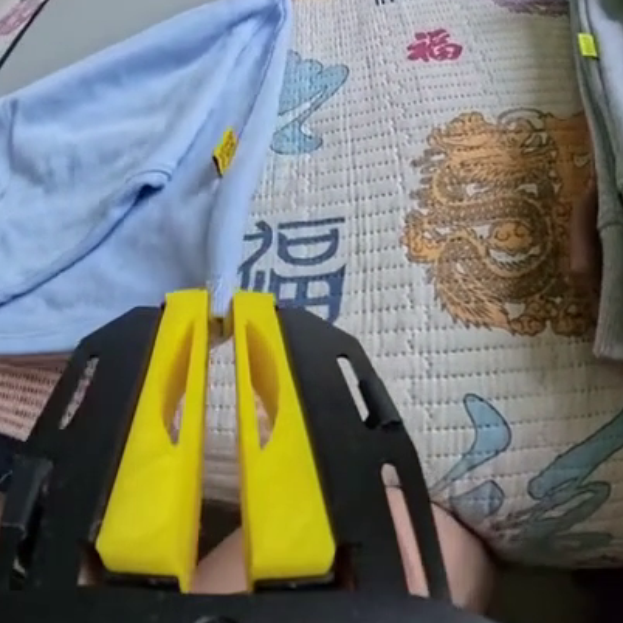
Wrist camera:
Prompt: So how far away from us is the spot at pixel <163, 3> in this picture in inches?
Response: Approximately 40.5 inches

Prompt: Looking at this photo, what's the depth of the spot at pixel <24, 302> in inches?
Response: Approximately 28.0 inches

Prompt: Which one is less deep in the scene, the spot at pixel <526, 505> or the spot at pixel <192, 188>?
Response: The spot at pixel <526, 505>

Prompt: Estimate the depth separation of the spot at pixel <192, 182> relative to the spot at pixel <505, 457>. (in inches)
Response: Approximately 8.5 inches

Prompt: The spot at pixel <504, 554> — depth in inches?
Response: Approximately 21.9 inches

Prompt: If you measured straight from the spot at pixel <526, 505> to the spot at pixel <163, 3> with a ruler, what would you get in inches?
Response: Approximately 55.2 inches

